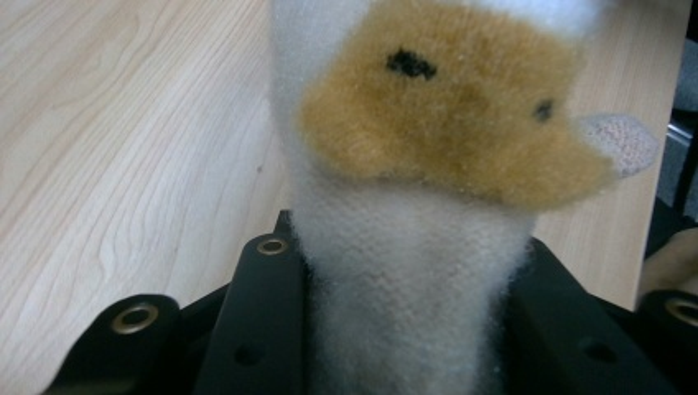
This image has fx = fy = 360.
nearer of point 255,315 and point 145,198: Point 255,315
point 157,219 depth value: 19.2cm
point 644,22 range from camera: 28.2cm
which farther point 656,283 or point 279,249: Point 656,283
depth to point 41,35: 21.4cm
